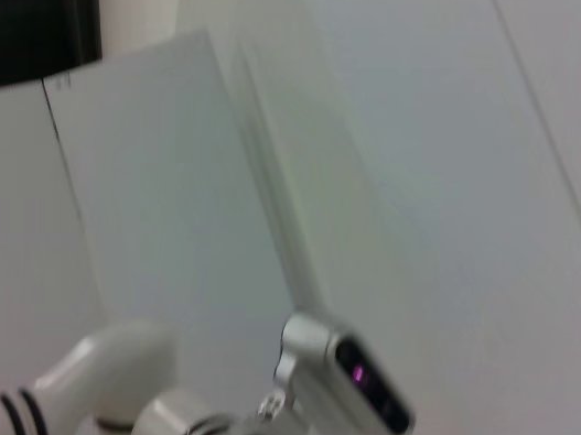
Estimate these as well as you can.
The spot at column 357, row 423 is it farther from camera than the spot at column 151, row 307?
no

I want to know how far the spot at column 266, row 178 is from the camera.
1.28 m

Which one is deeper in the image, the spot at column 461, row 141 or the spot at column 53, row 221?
the spot at column 53, row 221

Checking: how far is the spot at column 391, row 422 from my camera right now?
0.36 m

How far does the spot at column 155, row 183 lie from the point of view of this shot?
1.28 m

